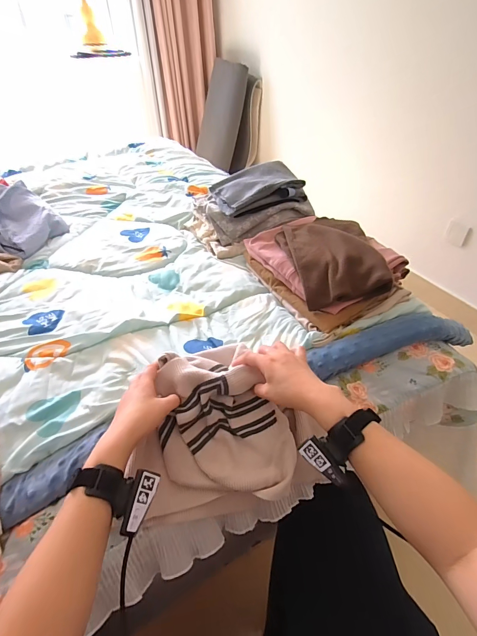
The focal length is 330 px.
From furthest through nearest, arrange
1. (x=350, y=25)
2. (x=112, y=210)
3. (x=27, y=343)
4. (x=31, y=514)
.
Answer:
(x=350, y=25) > (x=112, y=210) > (x=27, y=343) > (x=31, y=514)

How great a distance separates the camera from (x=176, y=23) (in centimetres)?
214.7

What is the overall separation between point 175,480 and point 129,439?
0.111 metres

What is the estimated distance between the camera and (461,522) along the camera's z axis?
1.075 feet

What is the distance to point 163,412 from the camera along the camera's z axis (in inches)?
18.62

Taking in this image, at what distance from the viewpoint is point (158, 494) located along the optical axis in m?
0.472

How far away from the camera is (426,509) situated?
35.0 centimetres

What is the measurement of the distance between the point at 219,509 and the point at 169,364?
22.6 centimetres

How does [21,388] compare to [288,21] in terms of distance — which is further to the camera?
[288,21]

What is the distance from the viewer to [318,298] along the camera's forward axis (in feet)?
2.148

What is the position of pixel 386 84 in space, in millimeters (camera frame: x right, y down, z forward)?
(676, -1070, 1529)

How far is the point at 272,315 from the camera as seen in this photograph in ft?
2.280

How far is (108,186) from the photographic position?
126.4 cm

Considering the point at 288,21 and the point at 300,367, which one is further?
the point at 288,21

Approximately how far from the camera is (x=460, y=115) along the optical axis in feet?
4.154

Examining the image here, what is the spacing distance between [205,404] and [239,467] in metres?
0.103

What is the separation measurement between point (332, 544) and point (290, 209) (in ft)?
2.469

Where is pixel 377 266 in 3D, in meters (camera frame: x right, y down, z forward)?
(0.265, -0.098, 0.636)

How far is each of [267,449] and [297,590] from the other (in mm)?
226

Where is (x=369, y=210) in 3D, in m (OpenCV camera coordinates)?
(0.718, -0.589, 1.836)

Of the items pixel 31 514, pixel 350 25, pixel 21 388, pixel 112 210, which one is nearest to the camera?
pixel 31 514

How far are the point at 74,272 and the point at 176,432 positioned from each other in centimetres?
57.0
